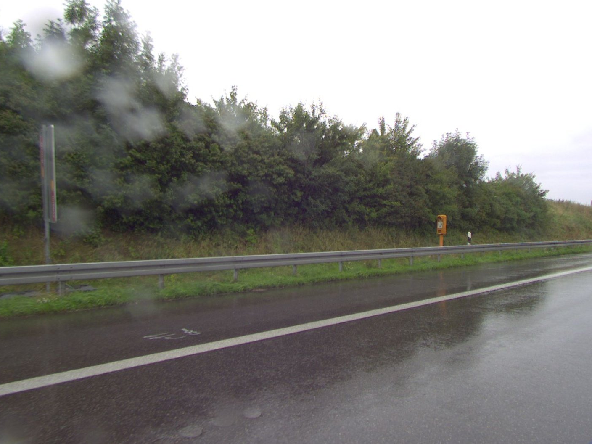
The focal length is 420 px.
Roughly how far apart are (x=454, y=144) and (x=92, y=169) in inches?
907

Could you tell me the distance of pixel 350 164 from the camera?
18562mm

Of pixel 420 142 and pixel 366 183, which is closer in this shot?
pixel 366 183

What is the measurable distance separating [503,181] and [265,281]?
1123 inches

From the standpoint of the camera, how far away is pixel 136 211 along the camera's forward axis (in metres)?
13.5

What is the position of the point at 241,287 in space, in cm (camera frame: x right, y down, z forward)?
(-129, 152, 992)

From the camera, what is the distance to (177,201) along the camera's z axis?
1395 cm

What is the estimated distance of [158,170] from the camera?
1279 centimetres

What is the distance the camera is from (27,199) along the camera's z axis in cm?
1084

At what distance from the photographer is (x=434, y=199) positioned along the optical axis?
23969mm

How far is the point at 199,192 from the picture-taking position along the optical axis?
44.8 feet

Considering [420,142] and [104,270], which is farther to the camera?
[420,142]

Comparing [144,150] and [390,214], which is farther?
[390,214]

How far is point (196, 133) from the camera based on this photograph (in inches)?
567

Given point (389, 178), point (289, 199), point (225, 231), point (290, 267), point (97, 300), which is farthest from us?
point (389, 178)

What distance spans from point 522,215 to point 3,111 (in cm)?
3178

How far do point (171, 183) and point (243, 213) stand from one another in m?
4.16

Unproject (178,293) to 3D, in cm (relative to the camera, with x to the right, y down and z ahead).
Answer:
(-252, 148, 885)

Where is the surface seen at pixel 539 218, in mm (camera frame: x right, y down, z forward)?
(19076, -265, 33619)

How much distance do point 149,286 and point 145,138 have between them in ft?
18.3

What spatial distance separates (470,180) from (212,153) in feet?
61.9

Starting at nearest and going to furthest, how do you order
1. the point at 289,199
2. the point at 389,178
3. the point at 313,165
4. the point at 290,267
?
the point at 290,267 → the point at 289,199 → the point at 313,165 → the point at 389,178

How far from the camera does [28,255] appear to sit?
10.5m
